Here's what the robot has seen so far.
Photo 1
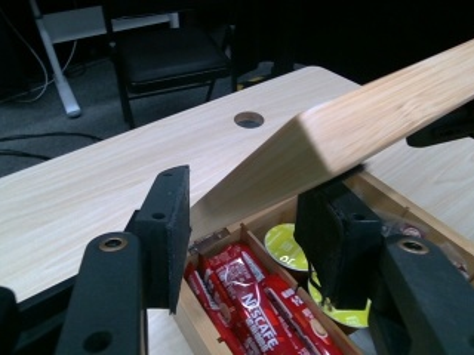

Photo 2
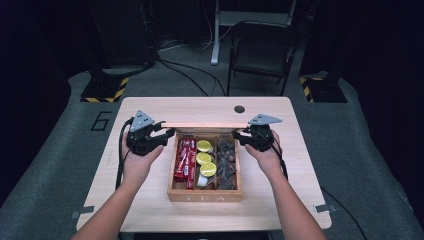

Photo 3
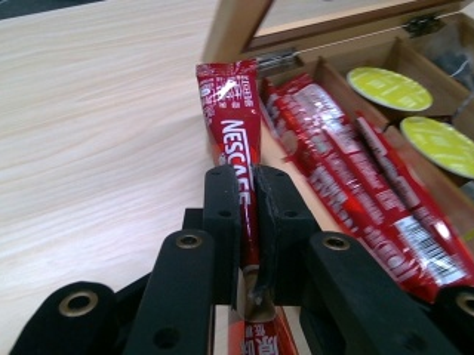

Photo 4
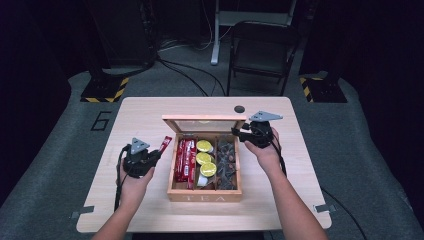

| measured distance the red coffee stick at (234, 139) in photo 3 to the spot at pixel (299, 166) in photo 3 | 92 millimeters |
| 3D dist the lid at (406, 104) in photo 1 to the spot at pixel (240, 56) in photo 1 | 1605 millimeters |
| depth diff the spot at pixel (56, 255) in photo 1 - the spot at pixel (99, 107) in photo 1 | -1367 millimeters |
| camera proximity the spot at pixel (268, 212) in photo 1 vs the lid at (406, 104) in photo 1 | the lid at (406, 104) in photo 1 |
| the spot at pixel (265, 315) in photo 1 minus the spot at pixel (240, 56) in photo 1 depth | -1378 millimeters |
